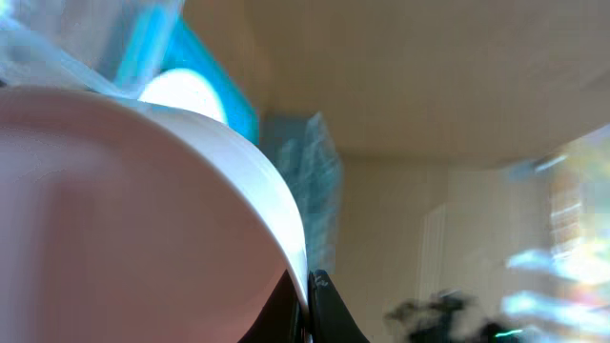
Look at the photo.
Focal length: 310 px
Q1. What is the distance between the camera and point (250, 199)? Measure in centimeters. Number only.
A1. 7.7

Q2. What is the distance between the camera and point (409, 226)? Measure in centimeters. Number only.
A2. 109.5

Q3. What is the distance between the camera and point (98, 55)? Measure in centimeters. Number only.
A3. 25.3

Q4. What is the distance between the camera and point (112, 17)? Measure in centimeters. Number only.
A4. 26.3

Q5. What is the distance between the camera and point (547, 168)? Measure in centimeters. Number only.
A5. 102.2

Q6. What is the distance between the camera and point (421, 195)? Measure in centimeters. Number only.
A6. 110.4

